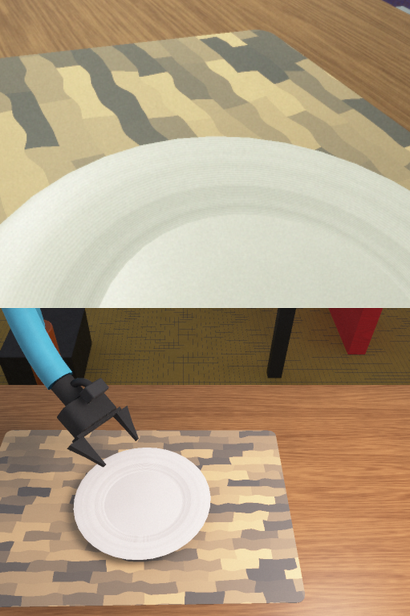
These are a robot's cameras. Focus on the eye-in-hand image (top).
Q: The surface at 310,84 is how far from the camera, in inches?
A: Approximately 15.6 inches.
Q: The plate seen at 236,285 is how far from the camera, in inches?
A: Approximately 8.6 inches.
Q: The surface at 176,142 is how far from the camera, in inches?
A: Approximately 11.1 inches.
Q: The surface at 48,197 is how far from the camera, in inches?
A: Approximately 9.2 inches.
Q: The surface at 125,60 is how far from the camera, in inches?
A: Approximately 15.2 inches.
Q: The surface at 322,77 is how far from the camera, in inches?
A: Approximately 16.1 inches.
